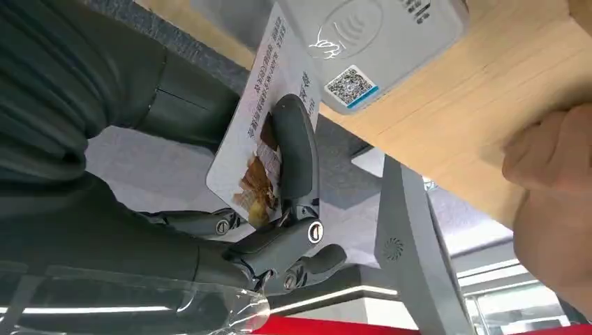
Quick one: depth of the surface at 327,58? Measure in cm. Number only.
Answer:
17.1
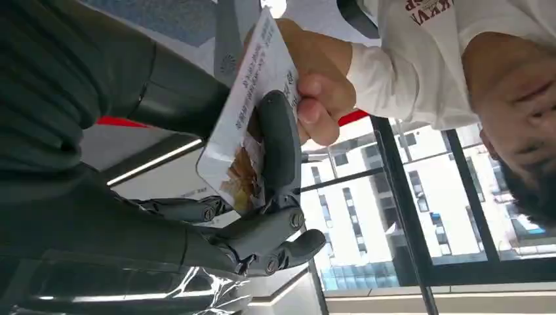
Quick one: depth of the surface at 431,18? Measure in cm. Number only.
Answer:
61.7
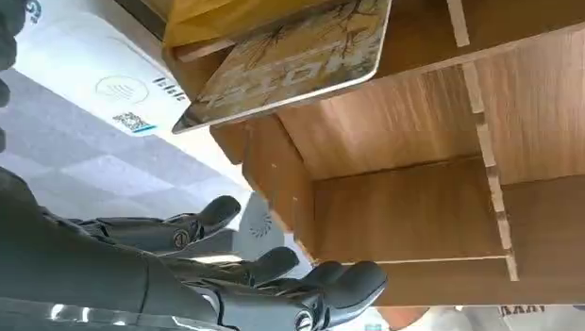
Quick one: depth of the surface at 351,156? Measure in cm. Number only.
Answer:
24.8
